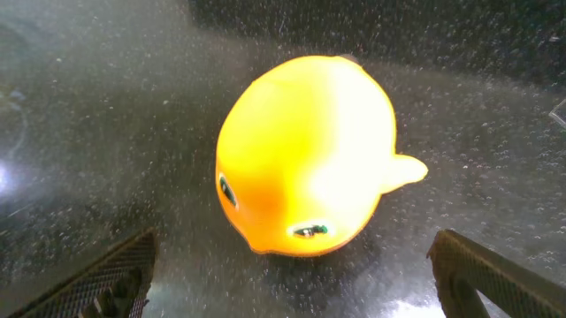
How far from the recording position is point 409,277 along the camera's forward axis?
0.186 m

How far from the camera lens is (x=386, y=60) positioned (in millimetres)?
230

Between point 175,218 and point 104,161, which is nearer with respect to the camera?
point 175,218

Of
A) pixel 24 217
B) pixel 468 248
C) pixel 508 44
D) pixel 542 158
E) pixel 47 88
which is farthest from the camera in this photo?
pixel 47 88

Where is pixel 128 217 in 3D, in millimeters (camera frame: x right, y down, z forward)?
(-118, 47, 228)

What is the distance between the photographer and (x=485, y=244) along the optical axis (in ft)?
0.606

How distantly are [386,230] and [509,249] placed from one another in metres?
0.076

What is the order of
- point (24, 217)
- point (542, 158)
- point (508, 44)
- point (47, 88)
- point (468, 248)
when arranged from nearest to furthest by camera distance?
point (468, 248)
point (542, 158)
point (508, 44)
point (24, 217)
point (47, 88)

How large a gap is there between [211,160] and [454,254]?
7.17 inches

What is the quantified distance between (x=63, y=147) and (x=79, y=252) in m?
0.098

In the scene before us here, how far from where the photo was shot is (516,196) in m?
0.189

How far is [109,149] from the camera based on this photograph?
9.80 inches

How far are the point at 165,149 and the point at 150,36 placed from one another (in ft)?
0.400

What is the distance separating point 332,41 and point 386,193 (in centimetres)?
13.4

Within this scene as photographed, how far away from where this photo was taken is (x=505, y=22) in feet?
0.728

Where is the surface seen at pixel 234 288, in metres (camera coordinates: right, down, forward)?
(-0.030, 0.091, 0.201)

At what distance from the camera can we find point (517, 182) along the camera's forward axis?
7.54 inches

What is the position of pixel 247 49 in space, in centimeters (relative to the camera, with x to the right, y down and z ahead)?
(-2.6, -9.9, 25.6)

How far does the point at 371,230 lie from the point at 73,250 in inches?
9.12

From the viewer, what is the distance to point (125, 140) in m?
0.249

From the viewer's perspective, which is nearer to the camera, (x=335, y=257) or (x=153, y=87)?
(x=335, y=257)

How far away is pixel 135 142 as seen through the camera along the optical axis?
0.247 meters

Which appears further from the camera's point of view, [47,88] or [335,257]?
[47,88]
